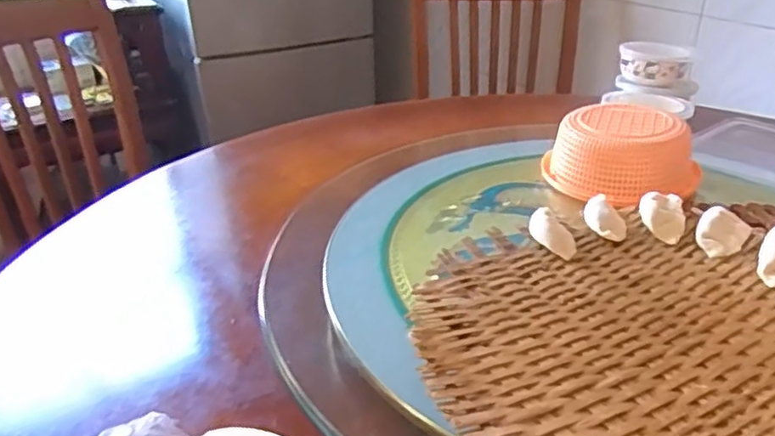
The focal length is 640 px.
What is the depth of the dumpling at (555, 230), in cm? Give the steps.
Opposite edges: (532, 214), (572, 257)
Real size ~ 5.3 cm
Size in the image = sqrt((572 - 532)**2 + (257 - 214)**2) = 59 px
Depth = focal length * real size / size in the image = 640 * 5.3 / 59 = 57.5 cm
